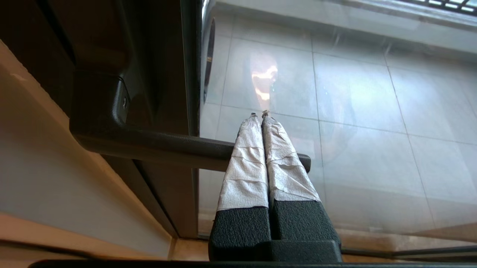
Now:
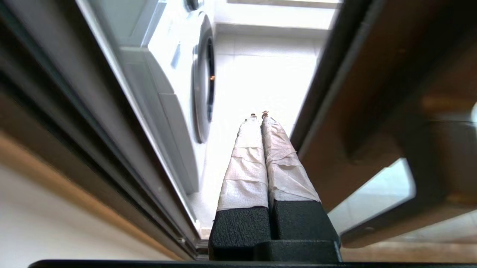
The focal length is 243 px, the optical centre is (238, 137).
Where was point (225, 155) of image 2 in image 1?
hidden
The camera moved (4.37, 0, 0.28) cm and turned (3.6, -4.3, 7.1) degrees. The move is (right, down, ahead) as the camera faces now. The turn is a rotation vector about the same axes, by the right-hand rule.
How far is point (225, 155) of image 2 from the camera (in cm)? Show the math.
In image 1: hidden, so can't triangulate
Depth: about 159.3 cm
